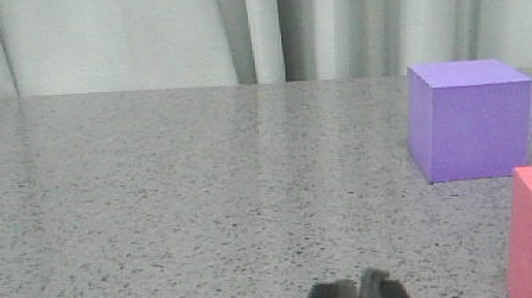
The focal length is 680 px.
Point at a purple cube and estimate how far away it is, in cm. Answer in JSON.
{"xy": [470, 107], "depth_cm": 39.7}
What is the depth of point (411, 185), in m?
0.407
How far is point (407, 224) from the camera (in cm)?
36.0
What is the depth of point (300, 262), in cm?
32.6
